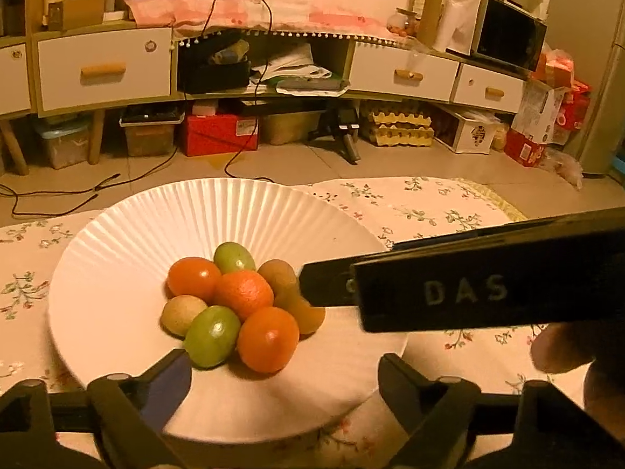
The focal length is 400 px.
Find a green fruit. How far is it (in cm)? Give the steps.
Position in the image: (211, 336)
Opposite edges: (194, 319), (230, 354)
Size in the image = sqrt((230 - 194)^2 + (354 - 319)^2) = 50 px
Physical size: about 2.6 cm
Distance = focal length * physical size / size in the image = 400 * 2.6 / 50 = 20.8 cm
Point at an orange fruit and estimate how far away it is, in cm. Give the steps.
Position in the image: (268, 339)
Opposite edges: (251, 369), (284, 310)
Size in the image = sqrt((284 - 251)^2 + (369 - 310)^2) = 68 px
Physical size: about 3.4 cm
Distance = focal length * physical size / size in the image = 400 * 3.4 / 68 = 20.0 cm
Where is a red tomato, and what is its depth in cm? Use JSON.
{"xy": [190, 275], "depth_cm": 23.8}
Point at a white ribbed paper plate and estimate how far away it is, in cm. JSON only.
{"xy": [106, 300], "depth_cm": 22.1}
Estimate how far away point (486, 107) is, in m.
1.436
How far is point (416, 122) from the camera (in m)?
1.393
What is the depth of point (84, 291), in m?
0.213
